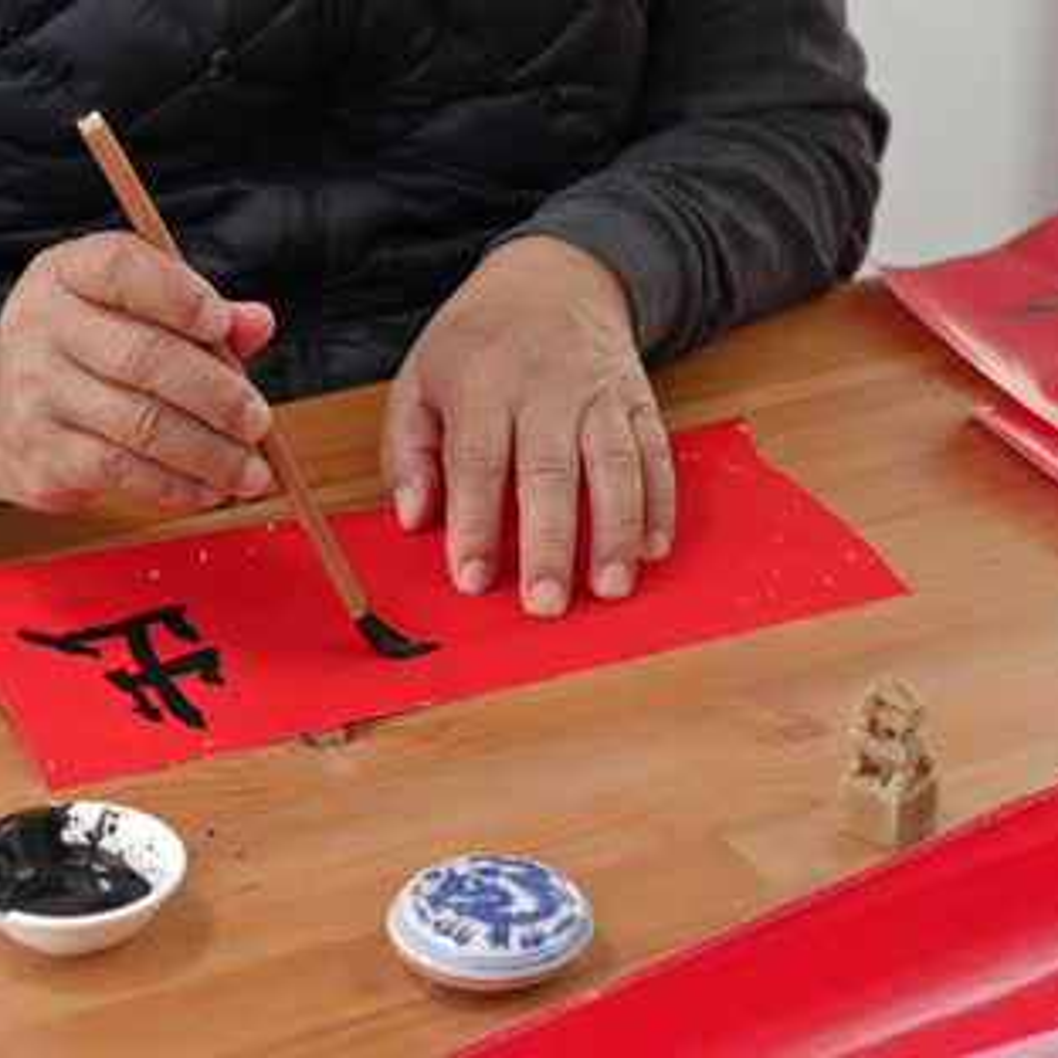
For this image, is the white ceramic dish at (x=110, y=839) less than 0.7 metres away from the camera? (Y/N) N
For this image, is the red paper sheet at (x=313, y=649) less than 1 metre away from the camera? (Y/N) N
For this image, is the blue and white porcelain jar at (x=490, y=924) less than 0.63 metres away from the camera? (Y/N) N
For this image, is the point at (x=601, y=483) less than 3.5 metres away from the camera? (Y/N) Y
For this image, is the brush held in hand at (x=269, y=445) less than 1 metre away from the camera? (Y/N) N
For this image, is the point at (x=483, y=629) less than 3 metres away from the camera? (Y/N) Y
